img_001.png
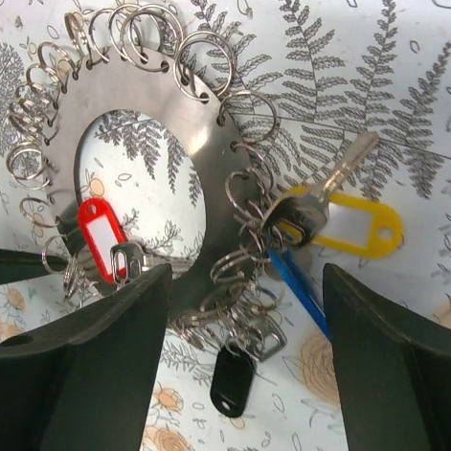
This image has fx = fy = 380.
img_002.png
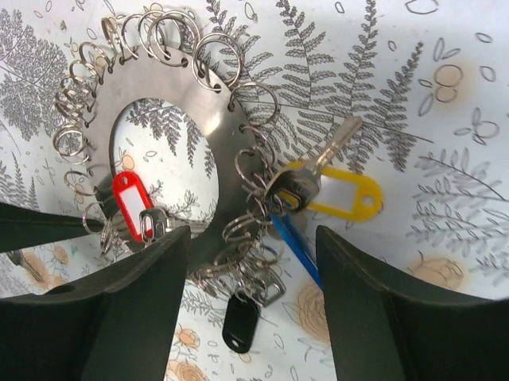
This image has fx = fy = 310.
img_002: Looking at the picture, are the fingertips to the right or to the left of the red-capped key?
right
